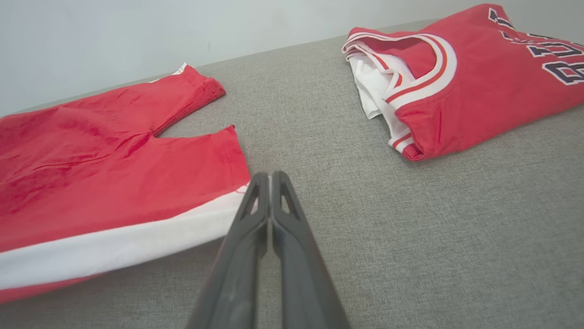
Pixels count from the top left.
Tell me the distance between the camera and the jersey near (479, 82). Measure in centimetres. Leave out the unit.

20.4

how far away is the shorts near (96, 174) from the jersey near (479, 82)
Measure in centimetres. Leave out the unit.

32.5

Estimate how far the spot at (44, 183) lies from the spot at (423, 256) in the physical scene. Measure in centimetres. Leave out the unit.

31.2

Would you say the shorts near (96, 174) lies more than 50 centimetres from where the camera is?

no

